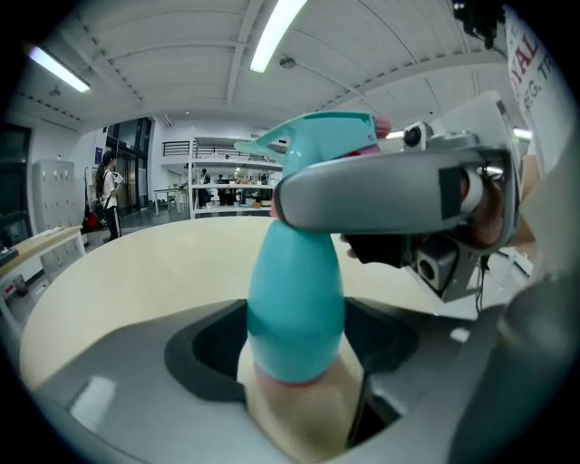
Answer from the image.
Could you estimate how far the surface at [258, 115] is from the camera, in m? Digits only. 2.62
